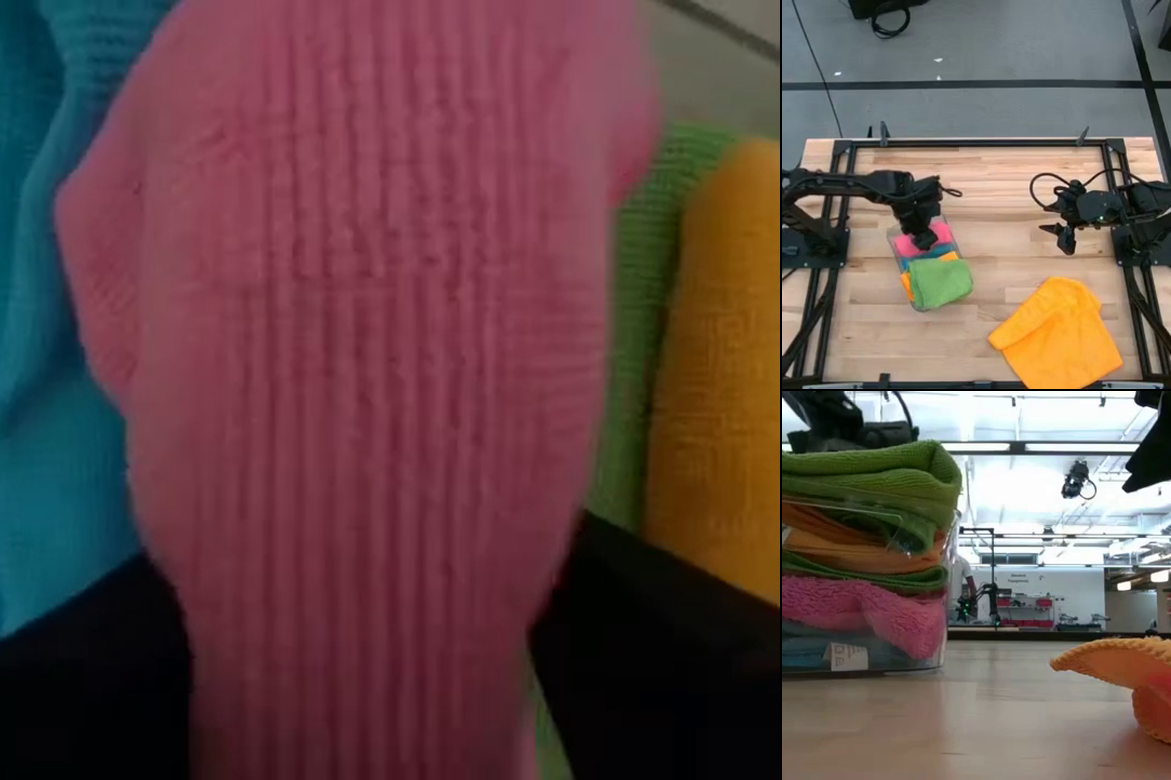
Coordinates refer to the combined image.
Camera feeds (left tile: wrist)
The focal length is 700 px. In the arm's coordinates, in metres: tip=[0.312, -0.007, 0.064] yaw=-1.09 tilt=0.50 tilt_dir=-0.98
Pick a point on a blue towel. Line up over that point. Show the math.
Blue towel: at (37, 326)
Going straight down, the gripper lands at: (230, 397)
Error right in the image ≈ -0.046 m
Error up in the image ≈ 0.029 m
Image right, in the arm's axes = (cos(yaw), sin(yaw)) = (cos(-1.09), sin(-1.09)) = (0.462, -0.887)
Image up, in the arm's axes = (-sin(yaw), cos(yaw)) = (0.887, 0.462)
Move = error right * image right + error up * image up = -0.046 * (0.462, -0.887) + 0.029 * (0.887, 0.462) = (0.004, 0.054) m
Goal = tip + move = (0.312, -0.007) + (0.004, 0.054) = (0.316, 0.047) m
Length of the move = sqrt(0.004^2 + 0.054^2) = 0.054 m
Lined up already (within 0.02 m)? 0.054 >= 0.02, so no
